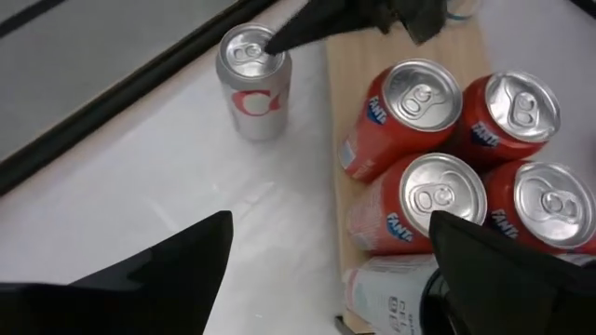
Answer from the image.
Since the wooden board near column 363, row 51 won't move, the silver diet cola can near column 253, row 71 must go to the right in the image to meet it.
Sliding the red can near column 411, row 112 over to the wooden board near column 363, row 51 would move it in the image in this vertical direction: up.
For the silver diet cola can near column 253, row 71 to get to the red can near column 411, row 112, it must be dragged across the image to the right.
the wooden board near column 363, row 51 is the destination; in depth from the camera, the red can near column 411, row 112 goes farther
